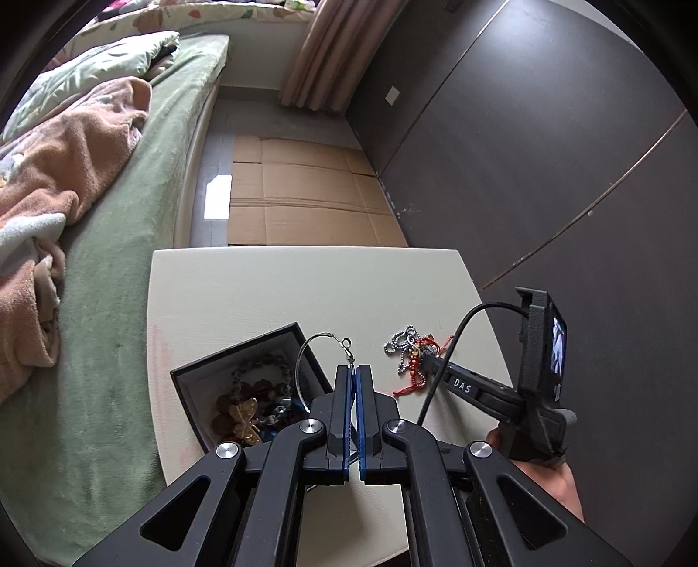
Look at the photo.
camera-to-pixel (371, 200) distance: 1.095m.
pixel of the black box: (244, 353)
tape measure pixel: Tape measure not found.
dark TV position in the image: Not in this picture.
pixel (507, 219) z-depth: 0.646m.
